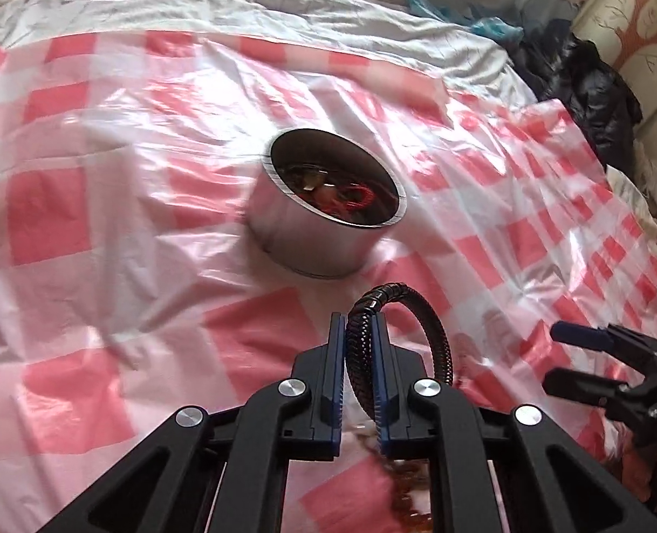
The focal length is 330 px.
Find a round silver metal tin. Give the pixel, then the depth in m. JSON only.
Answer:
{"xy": [322, 233], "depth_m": 0.184}

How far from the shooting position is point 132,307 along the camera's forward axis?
153 millimetres

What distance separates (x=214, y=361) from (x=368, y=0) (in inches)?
35.30

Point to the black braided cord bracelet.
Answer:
[362, 346]

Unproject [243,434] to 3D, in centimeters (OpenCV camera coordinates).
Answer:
(-2.0, 3.8, 6.7)

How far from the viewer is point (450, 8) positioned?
37.18 inches

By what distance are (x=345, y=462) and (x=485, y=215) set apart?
0.28 metres

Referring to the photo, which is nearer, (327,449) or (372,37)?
(327,449)

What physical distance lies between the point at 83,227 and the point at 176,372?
98 millimetres

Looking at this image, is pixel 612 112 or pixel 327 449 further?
pixel 612 112

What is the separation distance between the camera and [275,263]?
0.20m

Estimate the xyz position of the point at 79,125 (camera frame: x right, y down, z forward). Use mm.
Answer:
(-170, -89, 161)

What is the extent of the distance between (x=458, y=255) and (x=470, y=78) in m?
0.67

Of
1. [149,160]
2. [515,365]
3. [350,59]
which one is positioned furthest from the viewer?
[350,59]

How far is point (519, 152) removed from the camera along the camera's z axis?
1.517 feet

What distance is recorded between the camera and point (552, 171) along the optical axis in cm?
52.3

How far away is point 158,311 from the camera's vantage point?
0.518 ft

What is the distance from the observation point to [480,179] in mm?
357

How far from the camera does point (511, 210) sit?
344mm
